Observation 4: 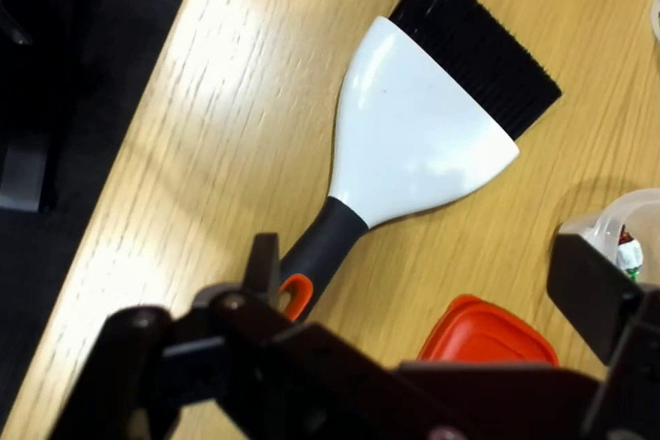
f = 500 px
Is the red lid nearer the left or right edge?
Right
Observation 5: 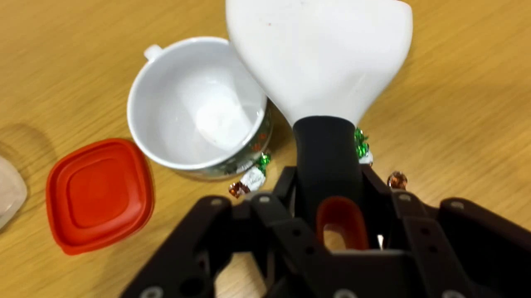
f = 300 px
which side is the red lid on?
Left
